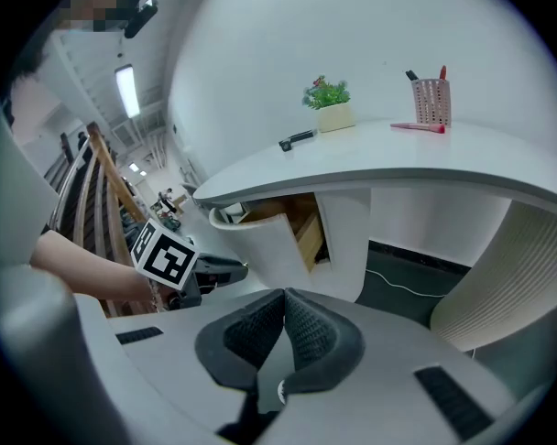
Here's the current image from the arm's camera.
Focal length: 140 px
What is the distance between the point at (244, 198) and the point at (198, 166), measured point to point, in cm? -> Approximately 288 cm
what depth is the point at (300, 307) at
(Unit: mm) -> Approximately 81 mm
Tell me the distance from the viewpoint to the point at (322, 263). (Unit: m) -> Approximately 0.35 m
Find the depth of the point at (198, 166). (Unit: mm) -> Approximately 2370 mm
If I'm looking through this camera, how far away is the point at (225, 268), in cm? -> Approximately 23 cm
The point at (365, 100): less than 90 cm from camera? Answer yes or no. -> Yes
